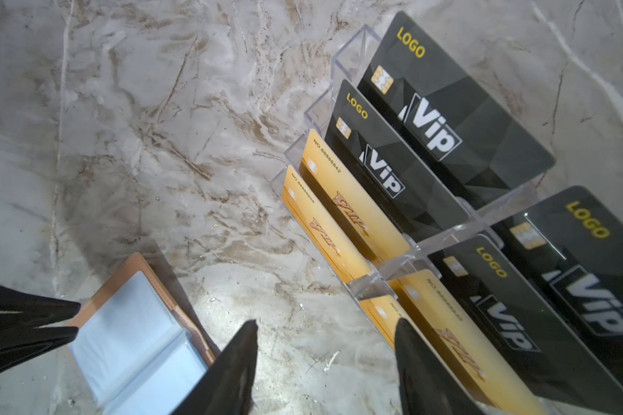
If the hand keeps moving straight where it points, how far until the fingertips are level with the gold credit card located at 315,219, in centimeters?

~9.0 cm

